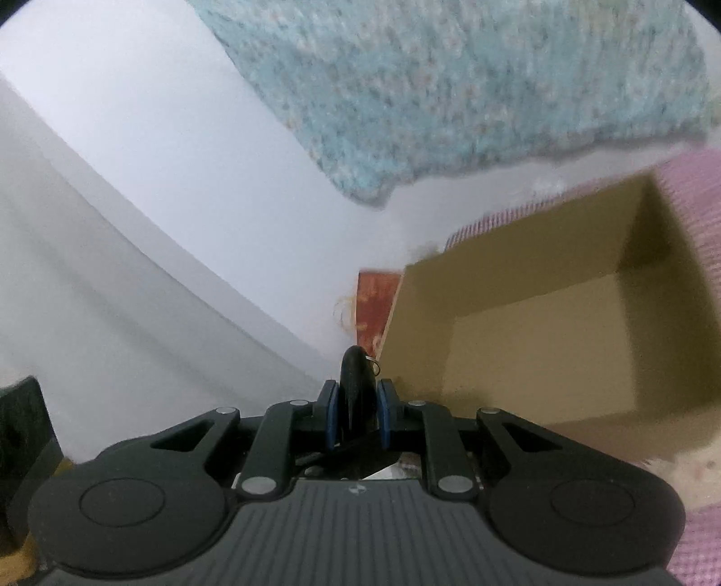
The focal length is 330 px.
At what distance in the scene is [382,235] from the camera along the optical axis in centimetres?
121.5

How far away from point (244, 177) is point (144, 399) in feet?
2.43

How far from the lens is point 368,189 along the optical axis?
1.06 meters

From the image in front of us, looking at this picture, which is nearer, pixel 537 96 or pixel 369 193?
pixel 537 96

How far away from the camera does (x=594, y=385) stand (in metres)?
0.24

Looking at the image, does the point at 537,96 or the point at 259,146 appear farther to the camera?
the point at 259,146

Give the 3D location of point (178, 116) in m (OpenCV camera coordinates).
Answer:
(-0.510, -0.543, 0.752)

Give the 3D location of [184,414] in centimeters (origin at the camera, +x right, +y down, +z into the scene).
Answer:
(-55.4, 35.0, 93.8)

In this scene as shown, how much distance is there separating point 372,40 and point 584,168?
2.144 ft

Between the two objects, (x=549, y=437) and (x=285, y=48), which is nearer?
(x=549, y=437)

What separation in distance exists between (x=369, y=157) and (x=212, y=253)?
0.54 m

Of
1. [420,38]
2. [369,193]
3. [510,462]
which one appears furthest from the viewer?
[369,193]

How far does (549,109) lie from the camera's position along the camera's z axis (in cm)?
61.5

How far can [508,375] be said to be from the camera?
0.32 metres

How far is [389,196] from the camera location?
3.508 feet

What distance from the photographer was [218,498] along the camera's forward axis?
0.153 feet

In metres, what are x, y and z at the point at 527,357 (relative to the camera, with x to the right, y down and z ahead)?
(0.181, 0.055, 0.320)

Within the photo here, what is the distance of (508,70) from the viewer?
58.3 centimetres

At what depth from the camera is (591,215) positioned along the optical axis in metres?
0.24

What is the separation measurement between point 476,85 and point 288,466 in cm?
87.5

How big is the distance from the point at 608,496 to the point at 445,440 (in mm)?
42

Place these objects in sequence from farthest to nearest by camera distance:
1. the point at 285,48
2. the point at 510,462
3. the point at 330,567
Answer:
the point at 285,48 → the point at 510,462 → the point at 330,567

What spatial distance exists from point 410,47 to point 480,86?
0.645 ft
